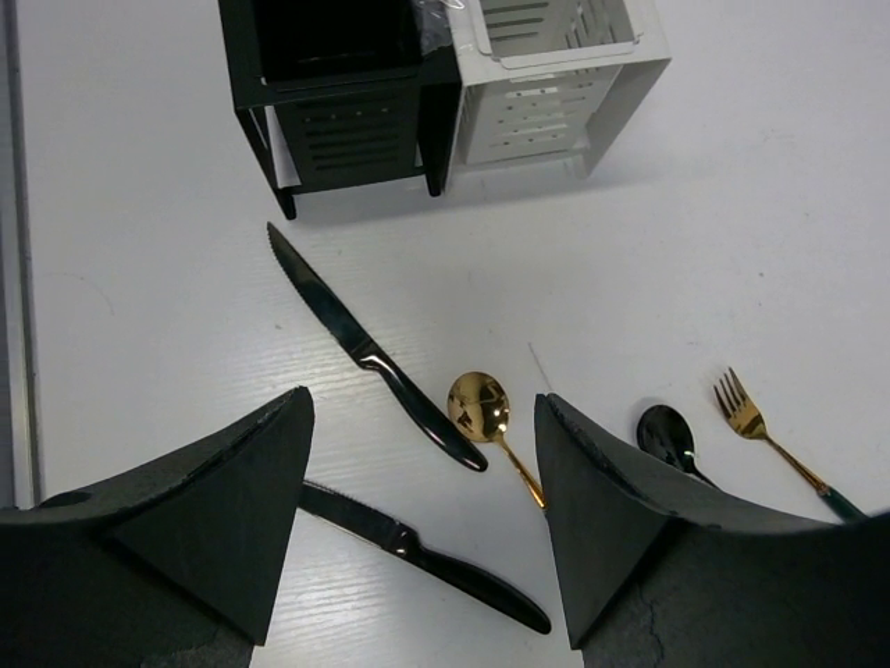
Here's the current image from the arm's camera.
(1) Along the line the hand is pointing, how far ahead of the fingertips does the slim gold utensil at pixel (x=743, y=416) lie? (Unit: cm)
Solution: 11.6
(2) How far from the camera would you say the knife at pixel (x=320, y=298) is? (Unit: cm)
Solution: 36.1
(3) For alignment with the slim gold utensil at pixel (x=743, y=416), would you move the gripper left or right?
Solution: right
